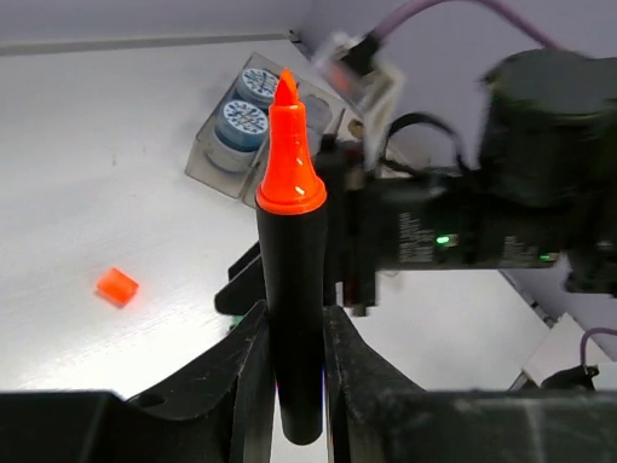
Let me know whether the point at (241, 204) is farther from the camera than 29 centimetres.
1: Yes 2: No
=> 1: Yes
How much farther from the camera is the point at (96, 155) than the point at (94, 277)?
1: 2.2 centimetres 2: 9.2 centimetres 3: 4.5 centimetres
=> 2: 9.2 centimetres
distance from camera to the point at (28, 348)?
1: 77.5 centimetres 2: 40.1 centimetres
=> 2: 40.1 centimetres
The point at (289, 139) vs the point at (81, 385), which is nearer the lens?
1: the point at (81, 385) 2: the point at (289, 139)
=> 2: the point at (289, 139)
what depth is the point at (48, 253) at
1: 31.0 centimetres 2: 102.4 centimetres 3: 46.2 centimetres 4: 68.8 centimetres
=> 3: 46.2 centimetres
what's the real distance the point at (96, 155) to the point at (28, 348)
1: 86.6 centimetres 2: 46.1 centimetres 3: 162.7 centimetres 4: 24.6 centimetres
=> 4: 24.6 centimetres
